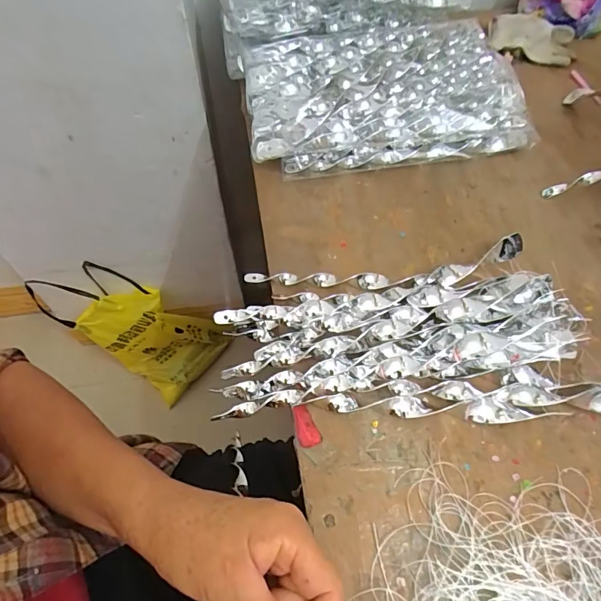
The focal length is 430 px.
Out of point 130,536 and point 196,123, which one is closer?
point 130,536

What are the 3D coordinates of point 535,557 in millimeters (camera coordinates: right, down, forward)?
(170, 187, 301)

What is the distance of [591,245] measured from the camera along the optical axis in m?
0.468

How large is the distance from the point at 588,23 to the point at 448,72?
0.359 meters

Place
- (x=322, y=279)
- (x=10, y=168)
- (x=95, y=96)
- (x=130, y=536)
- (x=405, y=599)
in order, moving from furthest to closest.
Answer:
(x=10, y=168), (x=95, y=96), (x=322, y=279), (x=405, y=599), (x=130, y=536)

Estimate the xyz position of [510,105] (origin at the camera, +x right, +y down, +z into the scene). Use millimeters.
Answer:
(254, -234, 529)

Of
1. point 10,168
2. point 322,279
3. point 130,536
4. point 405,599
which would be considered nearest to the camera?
point 130,536

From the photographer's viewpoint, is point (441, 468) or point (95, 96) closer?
point (441, 468)

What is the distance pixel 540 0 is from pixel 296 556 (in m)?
0.884

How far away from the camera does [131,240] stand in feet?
2.885

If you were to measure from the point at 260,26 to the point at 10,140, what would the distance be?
420mm

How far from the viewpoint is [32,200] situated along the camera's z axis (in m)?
0.762

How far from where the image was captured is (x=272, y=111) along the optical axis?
502 mm

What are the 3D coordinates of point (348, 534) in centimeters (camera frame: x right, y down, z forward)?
(3.5, 17.1, 30.6)

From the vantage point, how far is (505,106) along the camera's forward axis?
526 mm

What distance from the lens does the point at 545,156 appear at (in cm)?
54.0

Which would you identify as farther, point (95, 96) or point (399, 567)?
point (95, 96)

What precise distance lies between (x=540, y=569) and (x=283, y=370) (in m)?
0.237

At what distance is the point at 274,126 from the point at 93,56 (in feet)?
0.906

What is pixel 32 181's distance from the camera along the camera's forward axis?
2.399 feet

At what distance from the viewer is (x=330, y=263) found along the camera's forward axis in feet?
1.459

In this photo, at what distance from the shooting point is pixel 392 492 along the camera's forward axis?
1.059 ft

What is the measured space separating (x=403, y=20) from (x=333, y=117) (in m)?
0.228
